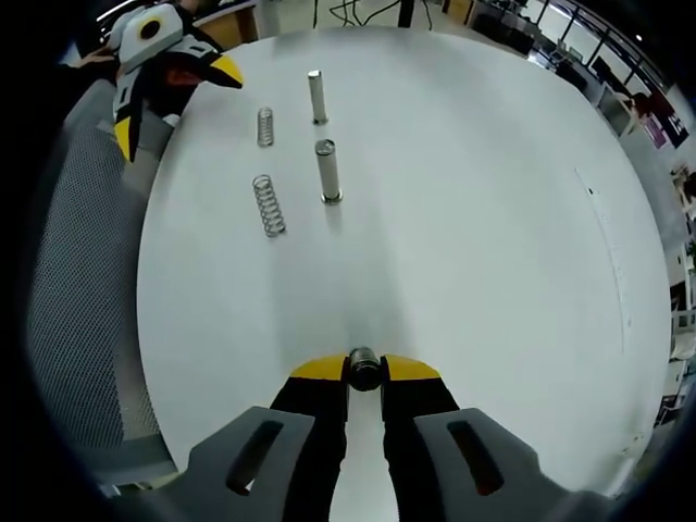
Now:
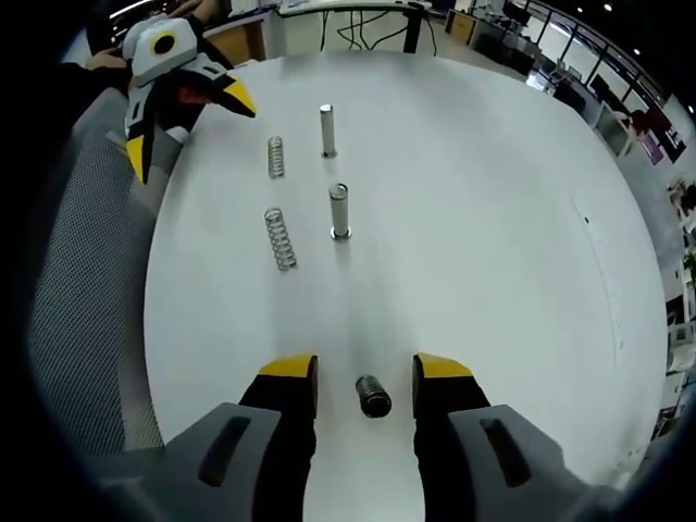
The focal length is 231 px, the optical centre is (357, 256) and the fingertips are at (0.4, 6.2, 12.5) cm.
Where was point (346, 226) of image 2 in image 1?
[337, 188]
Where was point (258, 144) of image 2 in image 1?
[248, 118]
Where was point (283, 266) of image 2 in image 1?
[272, 232]
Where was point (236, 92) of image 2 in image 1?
[223, 66]
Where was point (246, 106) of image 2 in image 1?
[233, 77]
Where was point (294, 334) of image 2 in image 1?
[284, 305]
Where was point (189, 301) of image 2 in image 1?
[180, 278]
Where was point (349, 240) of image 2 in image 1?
[340, 203]
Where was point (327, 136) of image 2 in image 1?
[317, 102]
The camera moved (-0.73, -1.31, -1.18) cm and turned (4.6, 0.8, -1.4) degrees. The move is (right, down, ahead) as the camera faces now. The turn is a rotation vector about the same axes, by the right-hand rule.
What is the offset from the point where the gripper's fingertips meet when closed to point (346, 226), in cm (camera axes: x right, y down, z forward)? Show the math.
Match in image 1: (337, 188)
Lens distortion: too large to triangulate
Estimated depth ≈ 17.2 cm
Right of the camera = (x - centre x) × depth / focal length = (346 - 357) × 17.2 / 231 = -0.8 cm
Down from the camera = (y - centre y) × depth / focal length = (226 - 256) × 17.2 / 231 = -2.2 cm
Offset = (right, down, depth) - fingertips = (-0.8, -2.2, 17.2) - (0.4, 6.2, 12.5) = (-1.2, -8.4, 4.7) cm
Would closing now pinch that exact spot? no
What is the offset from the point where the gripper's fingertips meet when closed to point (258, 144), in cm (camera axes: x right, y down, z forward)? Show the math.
Match in image 1: (248, 118)
Lens distortion: too large to triangulate
Estimated depth ≈ 23.1 cm
Right of the camera ≈ -11.7 cm
Down from the camera ≈ -13.3 cm
Offset = (right, down, depth) - fingertips = (-11.7, -13.3, 23.1) - (0.4, 6.2, 12.5) = (-12.1, -19.5, 10.6) cm
Would closing now pinch that exact spot? no
